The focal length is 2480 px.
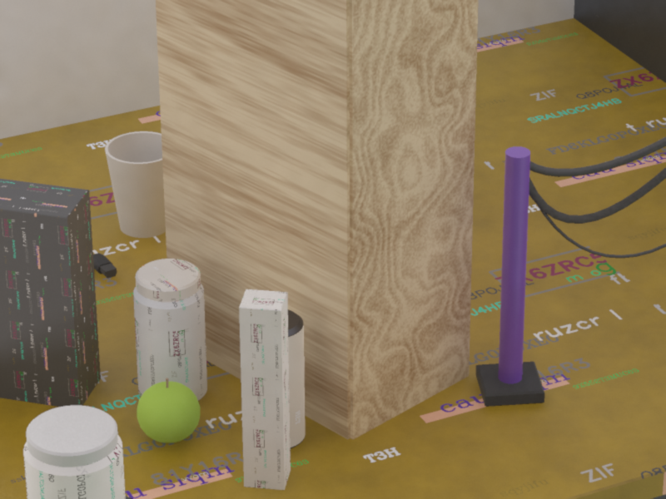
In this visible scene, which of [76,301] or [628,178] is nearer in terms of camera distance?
[76,301]

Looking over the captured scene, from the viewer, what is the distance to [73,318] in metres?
2.394

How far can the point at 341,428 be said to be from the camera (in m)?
2.399

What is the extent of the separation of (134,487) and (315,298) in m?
0.247

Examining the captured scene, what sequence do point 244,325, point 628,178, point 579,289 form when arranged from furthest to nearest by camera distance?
point 628,178, point 579,289, point 244,325

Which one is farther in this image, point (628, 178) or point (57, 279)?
point (628, 178)

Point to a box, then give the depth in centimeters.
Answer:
[265, 388], 227.1 centimeters

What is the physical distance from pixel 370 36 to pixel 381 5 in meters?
0.029

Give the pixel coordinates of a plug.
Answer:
(104, 265)

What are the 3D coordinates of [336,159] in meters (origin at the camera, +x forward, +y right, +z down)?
(2.260, 0.003, -0.082)

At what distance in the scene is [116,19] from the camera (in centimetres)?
296.8

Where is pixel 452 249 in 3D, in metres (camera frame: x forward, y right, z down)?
(2.404, 0.116, 0.000)

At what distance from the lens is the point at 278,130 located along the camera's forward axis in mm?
2308

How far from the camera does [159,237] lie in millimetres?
2754

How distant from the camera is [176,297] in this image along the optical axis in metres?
2.383

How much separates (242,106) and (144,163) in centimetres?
38.3

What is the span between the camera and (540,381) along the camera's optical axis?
246.3 centimetres

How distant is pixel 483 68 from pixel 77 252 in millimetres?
903

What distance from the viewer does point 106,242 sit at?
2.745 metres
